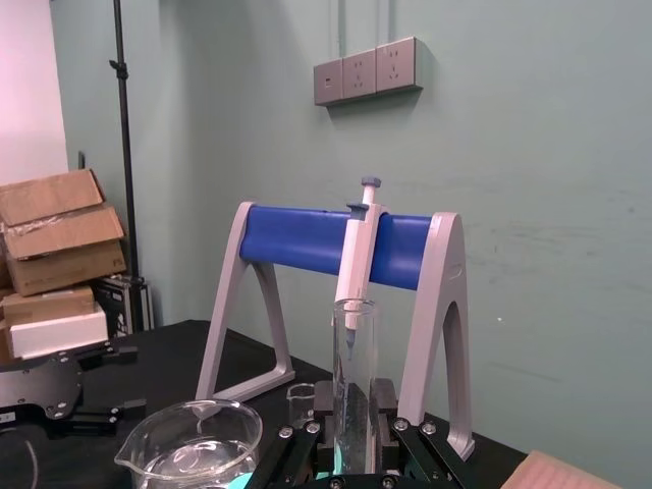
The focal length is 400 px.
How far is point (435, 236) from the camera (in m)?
0.348
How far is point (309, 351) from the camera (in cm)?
107.9
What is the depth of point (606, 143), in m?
0.590
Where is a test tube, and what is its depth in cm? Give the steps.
Position in the image: (357, 452)
Opposite edges: (333, 386), (371, 386)
Span in the image = 371 − 333 = 38 px
Physical span ≈ 1.4 cm
Distance = focal length × physical span ÷ span in the image = 400 × 1.4 ÷ 38 = 14.7 cm
